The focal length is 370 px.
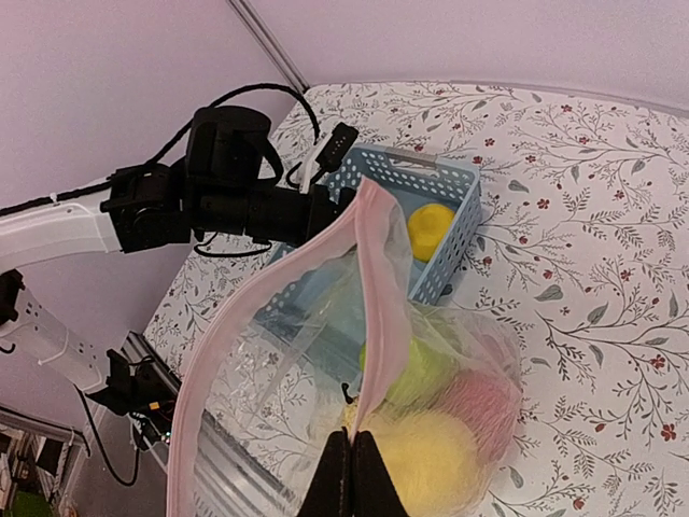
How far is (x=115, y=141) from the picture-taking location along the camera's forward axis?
0.593 metres

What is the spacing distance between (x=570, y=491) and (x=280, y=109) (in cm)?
94.2

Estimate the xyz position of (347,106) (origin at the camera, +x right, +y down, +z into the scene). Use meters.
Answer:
(0.002, -0.317, 0.730)

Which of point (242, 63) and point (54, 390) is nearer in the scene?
point (54, 390)

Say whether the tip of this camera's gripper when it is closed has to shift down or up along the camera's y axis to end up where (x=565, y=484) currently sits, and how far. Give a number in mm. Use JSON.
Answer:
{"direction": "down", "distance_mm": 171}

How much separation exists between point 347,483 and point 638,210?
475mm

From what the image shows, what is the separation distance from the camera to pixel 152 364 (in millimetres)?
610

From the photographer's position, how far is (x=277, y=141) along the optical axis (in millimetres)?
786

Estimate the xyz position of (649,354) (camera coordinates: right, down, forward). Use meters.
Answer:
(0.317, 0.103, 0.283)

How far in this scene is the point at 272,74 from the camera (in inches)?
32.69

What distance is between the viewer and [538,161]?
458mm

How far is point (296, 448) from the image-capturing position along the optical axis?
42.0 centimetres

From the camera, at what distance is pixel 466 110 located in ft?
1.864

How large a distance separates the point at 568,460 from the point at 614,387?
0.088 m

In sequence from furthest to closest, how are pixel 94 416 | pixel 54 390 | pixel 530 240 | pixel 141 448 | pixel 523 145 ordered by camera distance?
pixel 94 416 → pixel 54 390 → pixel 141 448 → pixel 523 145 → pixel 530 240

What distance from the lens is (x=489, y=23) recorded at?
18.95 inches

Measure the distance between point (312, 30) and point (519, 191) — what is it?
1.825 feet

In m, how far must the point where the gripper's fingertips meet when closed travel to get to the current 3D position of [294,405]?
0.393

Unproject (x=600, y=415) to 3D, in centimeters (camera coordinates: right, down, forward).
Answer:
(25.6, 16.0, 28.5)

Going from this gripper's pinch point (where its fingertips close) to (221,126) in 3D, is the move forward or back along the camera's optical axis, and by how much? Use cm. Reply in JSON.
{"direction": "forward", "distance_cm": 18.7}

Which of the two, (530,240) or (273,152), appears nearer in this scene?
(273,152)

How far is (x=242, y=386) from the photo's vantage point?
506 millimetres

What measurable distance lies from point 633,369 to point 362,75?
74.5 centimetres

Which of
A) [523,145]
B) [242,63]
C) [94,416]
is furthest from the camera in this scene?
[242,63]

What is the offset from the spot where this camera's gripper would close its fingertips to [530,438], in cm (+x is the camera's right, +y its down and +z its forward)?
(18.5, 13.3, 21.6)

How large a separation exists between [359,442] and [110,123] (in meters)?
0.735

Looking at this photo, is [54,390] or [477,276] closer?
[477,276]
